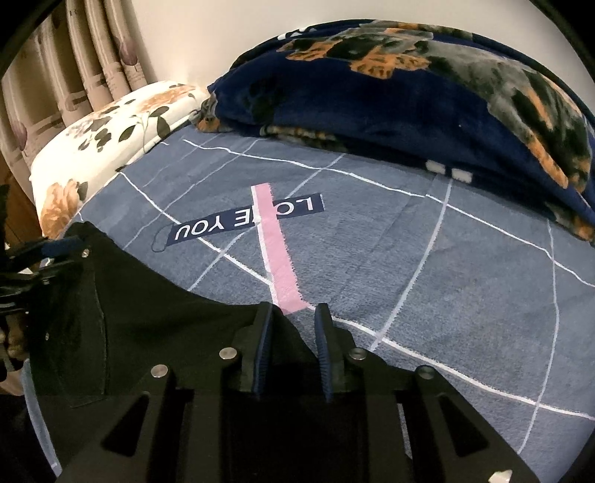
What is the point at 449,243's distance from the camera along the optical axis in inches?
5.33

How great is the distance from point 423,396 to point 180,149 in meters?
0.45

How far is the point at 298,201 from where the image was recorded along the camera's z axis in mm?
189

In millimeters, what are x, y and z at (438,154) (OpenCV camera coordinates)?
(128, -88, 163)

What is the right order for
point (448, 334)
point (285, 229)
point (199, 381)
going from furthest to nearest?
point (285, 229), point (448, 334), point (199, 381)

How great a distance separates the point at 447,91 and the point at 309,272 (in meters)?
0.19

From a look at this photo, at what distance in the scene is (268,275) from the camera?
14.9 centimetres

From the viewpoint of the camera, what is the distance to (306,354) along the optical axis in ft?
0.35

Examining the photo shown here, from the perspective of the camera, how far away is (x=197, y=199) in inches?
8.89

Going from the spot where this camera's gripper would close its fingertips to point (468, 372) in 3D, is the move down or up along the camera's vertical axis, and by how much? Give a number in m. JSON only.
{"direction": "down", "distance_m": 0.027}

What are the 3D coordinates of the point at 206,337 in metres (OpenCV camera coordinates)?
(-0.051, 0.048, 0.116)

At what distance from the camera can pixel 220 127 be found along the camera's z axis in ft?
1.13

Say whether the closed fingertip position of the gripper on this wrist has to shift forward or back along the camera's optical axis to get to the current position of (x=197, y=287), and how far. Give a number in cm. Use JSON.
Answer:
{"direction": "forward", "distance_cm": 2.4}

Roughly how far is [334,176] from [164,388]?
0.20 metres

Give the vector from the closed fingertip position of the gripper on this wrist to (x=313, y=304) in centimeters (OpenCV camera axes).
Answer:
(0.9, -0.7, 0.1)

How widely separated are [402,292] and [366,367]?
6.7 cm

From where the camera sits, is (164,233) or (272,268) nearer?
(272,268)

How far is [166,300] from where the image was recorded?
5.33 inches

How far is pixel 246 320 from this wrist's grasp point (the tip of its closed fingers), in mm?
30

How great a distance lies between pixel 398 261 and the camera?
0.446 feet

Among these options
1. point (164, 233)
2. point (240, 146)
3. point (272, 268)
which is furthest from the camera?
point (240, 146)

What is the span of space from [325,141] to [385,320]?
19.8 centimetres

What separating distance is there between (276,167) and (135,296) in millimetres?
183

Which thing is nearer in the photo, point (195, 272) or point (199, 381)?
point (199, 381)

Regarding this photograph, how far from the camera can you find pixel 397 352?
103mm

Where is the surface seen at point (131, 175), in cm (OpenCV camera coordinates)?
(-31.3, -14.6, 33.5)

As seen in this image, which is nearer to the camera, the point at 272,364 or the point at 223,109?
the point at 272,364
